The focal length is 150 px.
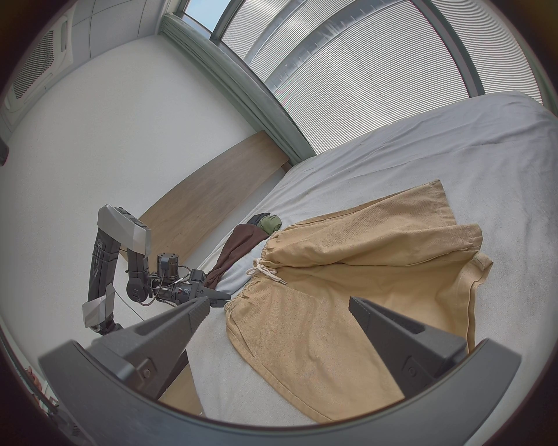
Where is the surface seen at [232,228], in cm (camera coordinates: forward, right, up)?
(105.1, -32.7, -3.8)

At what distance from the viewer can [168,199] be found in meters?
0.828

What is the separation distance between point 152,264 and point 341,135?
5.348ft

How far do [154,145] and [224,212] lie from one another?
723 mm

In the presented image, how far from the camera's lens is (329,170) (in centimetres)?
71.2

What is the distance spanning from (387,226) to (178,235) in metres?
1.018

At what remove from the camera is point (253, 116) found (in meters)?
1.208

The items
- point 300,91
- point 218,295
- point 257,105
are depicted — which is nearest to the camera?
point 218,295

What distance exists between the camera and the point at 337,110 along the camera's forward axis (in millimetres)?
945

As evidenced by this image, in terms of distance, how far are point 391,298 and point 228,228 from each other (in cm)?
101.0

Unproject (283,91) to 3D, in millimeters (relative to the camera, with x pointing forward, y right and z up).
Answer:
(1043, 40, 1132)

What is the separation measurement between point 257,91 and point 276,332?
1.510m

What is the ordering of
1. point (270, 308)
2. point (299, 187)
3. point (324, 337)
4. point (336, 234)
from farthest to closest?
point (299, 187) > point (270, 308) > point (336, 234) > point (324, 337)

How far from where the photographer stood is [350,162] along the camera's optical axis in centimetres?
61.1

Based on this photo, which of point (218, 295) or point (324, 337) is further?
point (218, 295)

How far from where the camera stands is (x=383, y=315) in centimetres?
6.0

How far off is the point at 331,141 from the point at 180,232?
134.2 cm

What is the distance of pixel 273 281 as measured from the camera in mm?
358

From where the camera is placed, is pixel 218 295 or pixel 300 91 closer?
pixel 218 295

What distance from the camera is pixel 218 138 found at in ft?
3.651

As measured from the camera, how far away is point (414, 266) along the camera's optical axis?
14.6cm

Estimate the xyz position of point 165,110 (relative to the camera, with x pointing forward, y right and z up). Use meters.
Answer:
(0.838, -0.898, 0.891)

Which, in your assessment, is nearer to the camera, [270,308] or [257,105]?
[270,308]
